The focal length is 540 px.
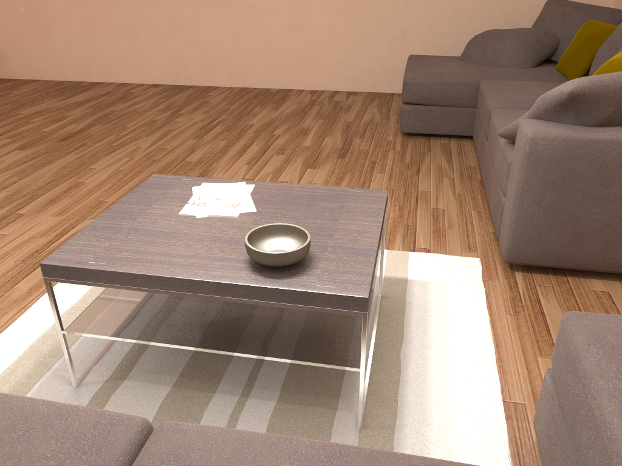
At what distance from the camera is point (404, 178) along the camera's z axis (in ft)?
13.2

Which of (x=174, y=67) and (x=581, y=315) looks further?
(x=174, y=67)

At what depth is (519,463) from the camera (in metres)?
1.75

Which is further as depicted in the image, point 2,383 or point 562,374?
point 2,383

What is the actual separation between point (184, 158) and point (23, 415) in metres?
3.42

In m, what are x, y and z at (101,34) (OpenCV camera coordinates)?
(-2.70, -2.56, 6.95)

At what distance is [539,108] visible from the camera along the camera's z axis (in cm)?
259

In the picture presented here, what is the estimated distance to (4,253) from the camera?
303 cm

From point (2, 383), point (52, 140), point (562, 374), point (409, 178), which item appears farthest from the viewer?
point (52, 140)

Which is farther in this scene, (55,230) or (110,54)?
(110,54)

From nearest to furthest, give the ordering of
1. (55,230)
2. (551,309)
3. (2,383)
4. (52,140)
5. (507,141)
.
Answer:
(2,383)
(551,309)
(507,141)
(55,230)
(52,140)

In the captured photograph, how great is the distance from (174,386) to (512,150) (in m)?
2.07

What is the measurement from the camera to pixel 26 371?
214cm

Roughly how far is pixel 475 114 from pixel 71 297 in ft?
11.8

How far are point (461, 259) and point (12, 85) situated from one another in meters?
6.66

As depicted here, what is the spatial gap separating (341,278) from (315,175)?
2451mm

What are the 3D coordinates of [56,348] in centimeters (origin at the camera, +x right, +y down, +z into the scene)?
(-108, 49, 228)

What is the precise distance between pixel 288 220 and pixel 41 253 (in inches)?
67.2

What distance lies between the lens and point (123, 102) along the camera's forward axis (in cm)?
621

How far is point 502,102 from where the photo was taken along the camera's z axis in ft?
12.4

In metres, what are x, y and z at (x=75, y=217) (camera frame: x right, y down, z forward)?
(-1.51, -0.10, 3.45)

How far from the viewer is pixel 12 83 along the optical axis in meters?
7.20

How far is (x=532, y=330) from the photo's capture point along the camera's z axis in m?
2.38
